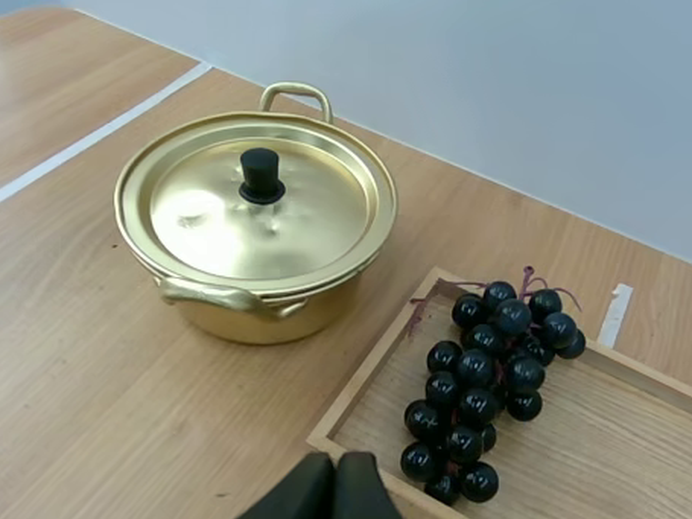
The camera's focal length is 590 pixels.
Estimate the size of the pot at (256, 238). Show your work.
Real size ≈ 17.0 cm
Edges: (198, 120), (335, 321)
Size in pixels = √((335 - 198)² + (321 - 120)²) = 243 px
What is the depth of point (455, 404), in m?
0.320
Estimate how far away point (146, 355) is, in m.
0.370
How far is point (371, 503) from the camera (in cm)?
9.3
